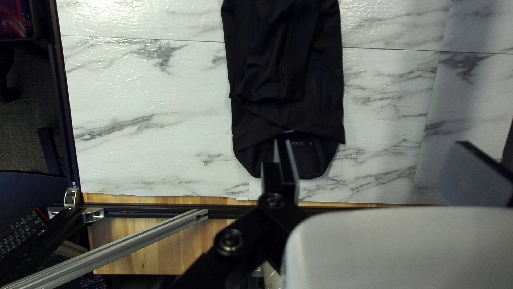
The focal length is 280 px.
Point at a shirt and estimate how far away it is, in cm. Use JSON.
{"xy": [288, 114], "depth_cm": 44.8}
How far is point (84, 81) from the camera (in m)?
0.46
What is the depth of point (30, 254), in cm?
38.0
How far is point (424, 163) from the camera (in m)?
0.52
